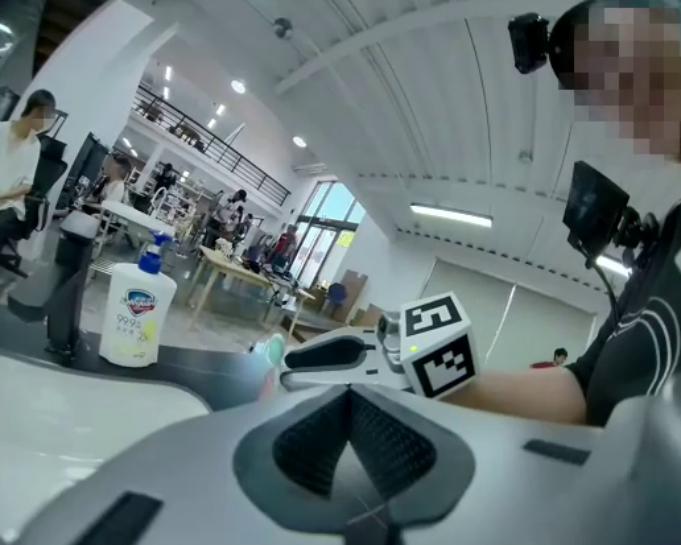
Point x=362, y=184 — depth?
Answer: Relative to the camera, point x=362, y=184 sits at a depth of 3.137 m.
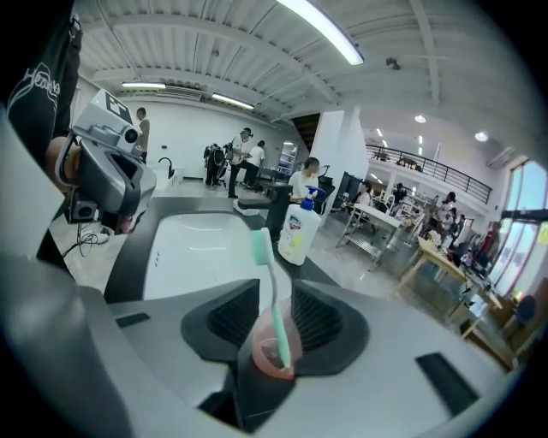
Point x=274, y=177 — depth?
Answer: Relative to the camera, point x=274, y=177 sits at a depth of 3.279 m.
